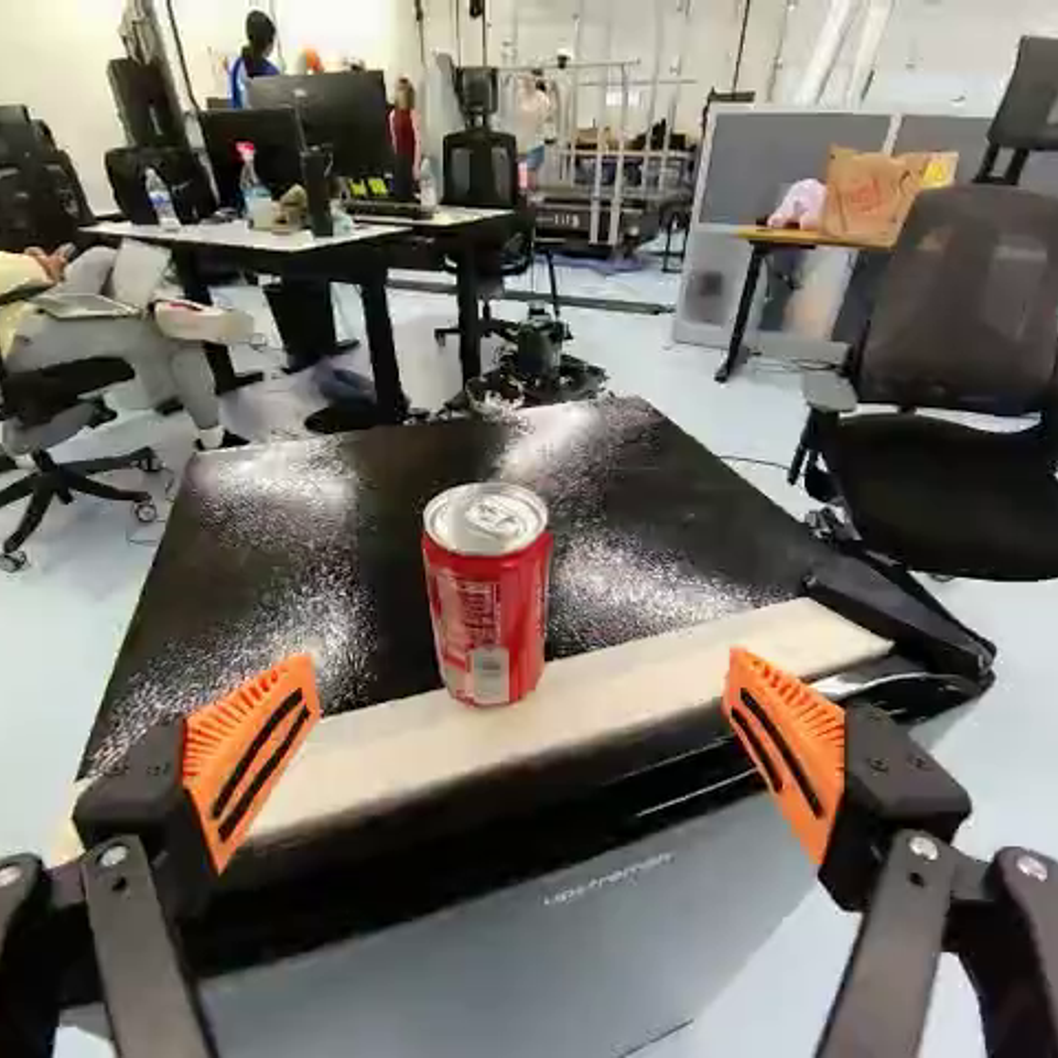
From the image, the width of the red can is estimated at 0.05 meters.
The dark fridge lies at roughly 0.35 meters from the camera.
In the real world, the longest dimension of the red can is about 0.11 meters.
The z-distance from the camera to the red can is 0.22 meters.
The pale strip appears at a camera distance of 0.27 meters.
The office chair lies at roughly 1.15 meters from the camera.
